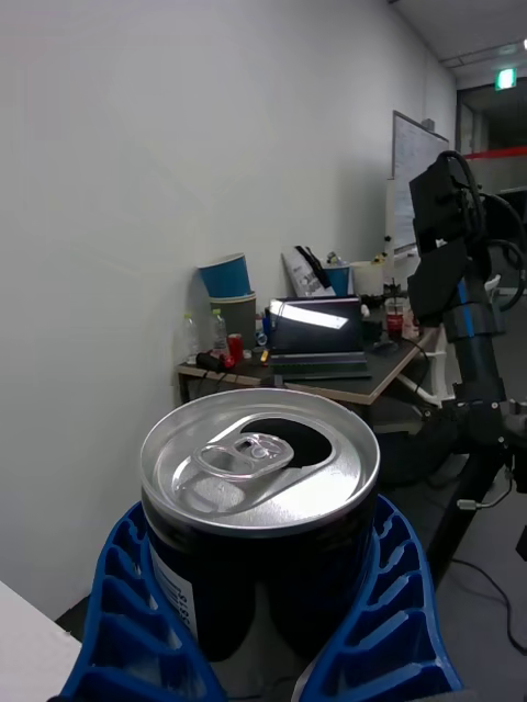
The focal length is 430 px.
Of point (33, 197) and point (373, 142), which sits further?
point (373, 142)

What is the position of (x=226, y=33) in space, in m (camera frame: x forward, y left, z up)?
(1.728, 0.131, 1.304)

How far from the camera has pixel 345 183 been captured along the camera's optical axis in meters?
2.824

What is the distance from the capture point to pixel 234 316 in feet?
5.674

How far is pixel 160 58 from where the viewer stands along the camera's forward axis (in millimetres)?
1472

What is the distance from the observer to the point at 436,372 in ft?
6.334

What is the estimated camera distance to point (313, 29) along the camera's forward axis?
89.64 inches

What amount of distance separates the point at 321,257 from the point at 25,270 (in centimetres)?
183.8

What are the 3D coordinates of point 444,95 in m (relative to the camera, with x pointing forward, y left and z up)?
(4.765, -2.068, 2.895)

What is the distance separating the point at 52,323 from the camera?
1252mm

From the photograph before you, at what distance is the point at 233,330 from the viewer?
174.8 cm

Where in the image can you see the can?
(260,516)

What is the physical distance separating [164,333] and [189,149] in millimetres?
709

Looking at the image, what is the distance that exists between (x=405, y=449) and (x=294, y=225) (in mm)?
2123

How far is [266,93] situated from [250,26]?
26.2cm

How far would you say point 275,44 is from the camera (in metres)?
2.007

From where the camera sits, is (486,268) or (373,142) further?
(373,142)

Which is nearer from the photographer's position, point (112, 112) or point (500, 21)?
point (112, 112)
